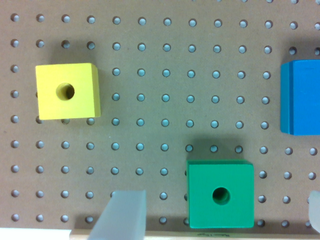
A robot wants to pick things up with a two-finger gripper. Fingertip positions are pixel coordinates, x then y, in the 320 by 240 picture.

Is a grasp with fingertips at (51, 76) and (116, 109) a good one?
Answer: No

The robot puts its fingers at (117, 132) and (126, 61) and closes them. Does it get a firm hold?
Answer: No

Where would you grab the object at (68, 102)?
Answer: [[35, 94], [110, 91]]

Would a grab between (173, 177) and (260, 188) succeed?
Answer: Yes

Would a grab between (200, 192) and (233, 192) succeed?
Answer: No

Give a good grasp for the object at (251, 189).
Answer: [[174, 190], [258, 189]]

